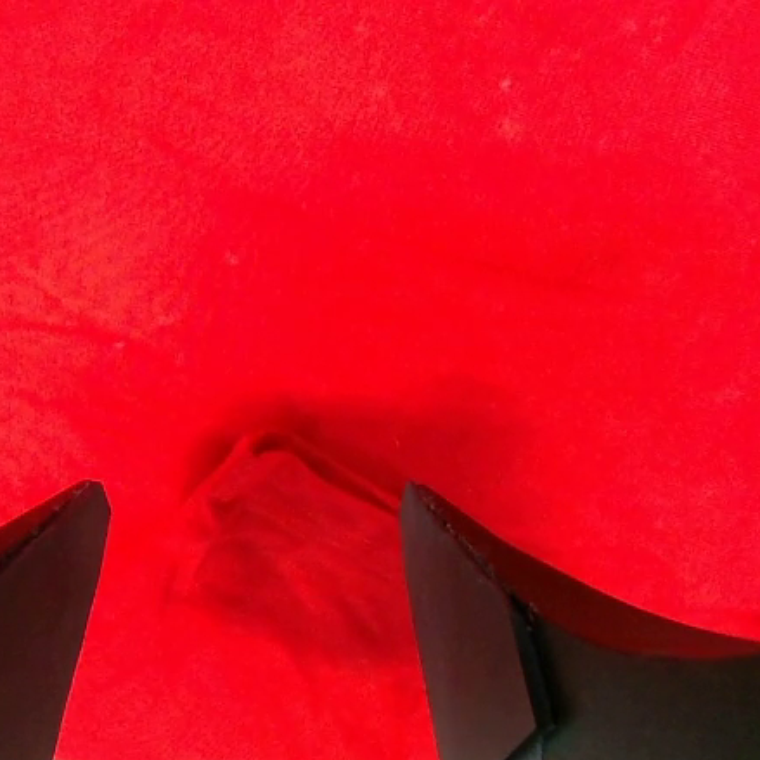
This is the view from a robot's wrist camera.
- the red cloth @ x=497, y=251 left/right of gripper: right
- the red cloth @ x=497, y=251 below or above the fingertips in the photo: above
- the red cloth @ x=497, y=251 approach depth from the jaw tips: 59 mm
